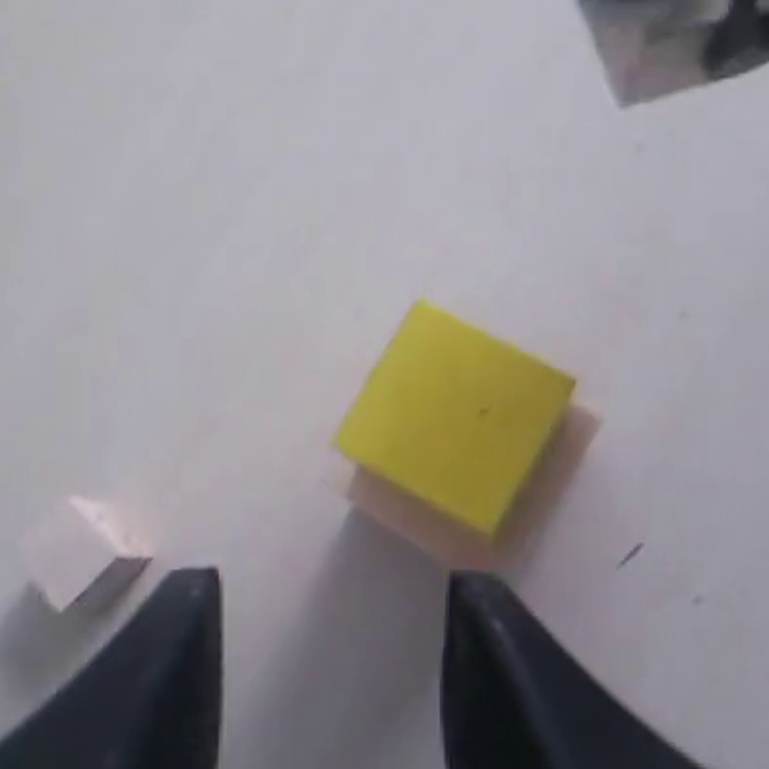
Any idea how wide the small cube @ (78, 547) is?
My estimate is 1.9 inches.
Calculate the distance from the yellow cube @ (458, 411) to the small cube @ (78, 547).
Approximately 8.1 inches.
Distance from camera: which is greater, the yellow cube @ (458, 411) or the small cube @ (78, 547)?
The small cube is more distant.
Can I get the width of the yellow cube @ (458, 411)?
Around 2.4 inches across.
